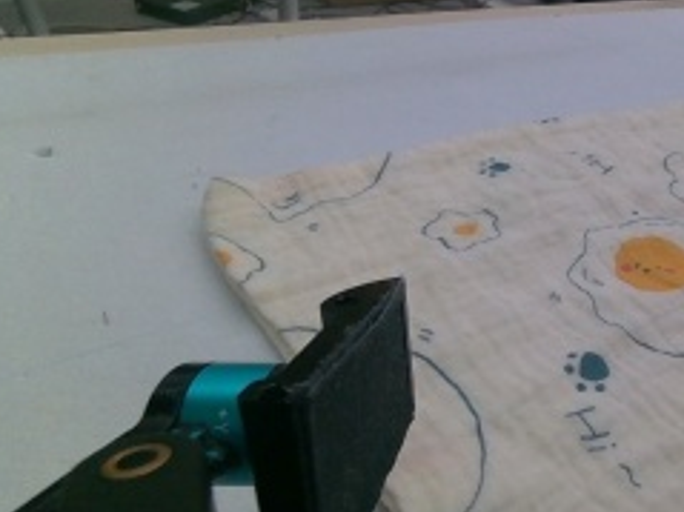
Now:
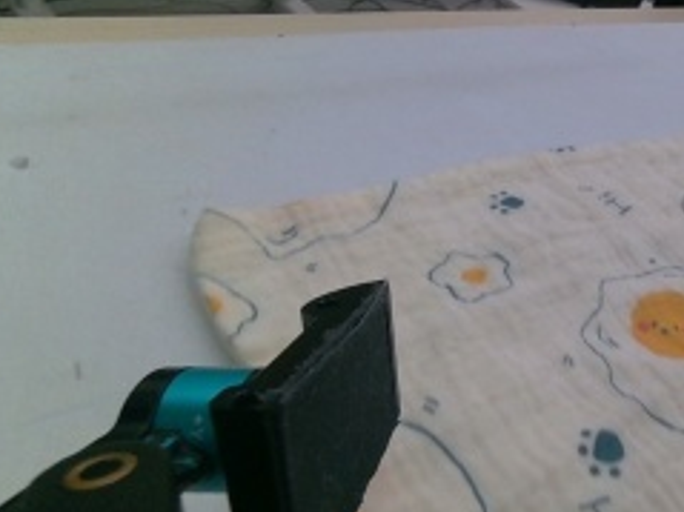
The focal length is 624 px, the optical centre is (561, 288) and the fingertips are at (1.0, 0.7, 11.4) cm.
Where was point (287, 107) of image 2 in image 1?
[286, 96]
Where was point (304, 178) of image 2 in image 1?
[304, 152]
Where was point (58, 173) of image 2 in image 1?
[79, 158]
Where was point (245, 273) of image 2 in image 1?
[252, 232]
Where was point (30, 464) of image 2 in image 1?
[66, 395]
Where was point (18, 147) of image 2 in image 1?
[42, 139]
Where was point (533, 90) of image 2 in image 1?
[519, 72]
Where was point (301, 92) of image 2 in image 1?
[300, 84]
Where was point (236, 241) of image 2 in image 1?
[243, 206]
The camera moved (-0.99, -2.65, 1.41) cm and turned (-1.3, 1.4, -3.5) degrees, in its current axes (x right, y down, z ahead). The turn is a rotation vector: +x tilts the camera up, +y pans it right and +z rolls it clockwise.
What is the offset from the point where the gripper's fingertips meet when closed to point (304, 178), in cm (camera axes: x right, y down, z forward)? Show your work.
Match in image 1: (304, 152)
Lens distortion: small
Corrected for the turn = (304, 152) rotated by (1.3, -1.4, 3.5) degrees = (294, 119)
Parallax in y = 119 - 178 = -59 px
Pixels from centre = 119 - 288 = -169 px
Depth = (focal length · move down - pixels from centre · move ahead) / parallax = (624 · (-2.65) - (-169) · 1.41) / (-59) = (-1653.6 - (-238.29)) / (-59) = -1415.31 / (-59) = 24.0 cm
Right of the camera = (x - centre x) · depth / focal length = (304 - 561) · 24.0 / 624 = -9.9 cm
Down from the camera = (y - centre y) · depth / focal length = (178 - 288) · 24.0 / 624 = -4.2 cm
Offset = (right, down, depth) - fingertips = (-9.9, -4.2, 24.0) - (1.0, 0.7, 11.4) = (-10.9, -4.9, 12.6) cm
Would the fingertips close on that exact spot? no
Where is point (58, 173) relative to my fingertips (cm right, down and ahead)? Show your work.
Match in image 1: (79, 158)
Lens distortion: small
Corrected for the turn = (79, 158) rotated by (1.3, -1.4, 3.5) degrees = (61, 110)
Parallax in y = 110 - 173 = -63 px
Pixels from centre = 110 - 288 = -178 px
Depth = (focal length · move down - pixels from centre · move ahead) / parallax = (624 · (-2.65) - (-178) · 1.41) / (-63) = (-1653.6 - (-250.98)) / (-63) = -1402.62 / (-63) = 22.3 cm
Right of the camera ≈ -18.2 cm
Down from the camera ≈ -4.2 cm
Offset = (right, down, depth) - fingertips = (-18.2, -4.2, 22.3) - (1.0, 0.7, 11.4) = (-19.2, -4.9, 10.9) cm
Would the fingertips close on that exact spot? no
